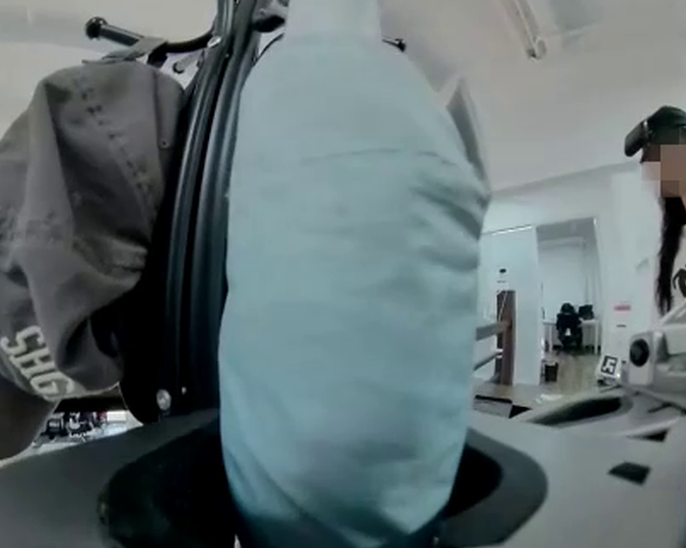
Looking at this photo, what's the depth of the point at [101, 274]? No need to be exact. Write numbers in words.
eighty-four millimetres

Camera distance of the black coat stand at pixel [200, 160]? No need to be exact. Write numbers in words.
one hundred thirty-six millimetres

In this picture, how far from the camera is the umbrella at pixel [348, 295]? No need to be exact. Write numbers in words.
sixty-two millimetres

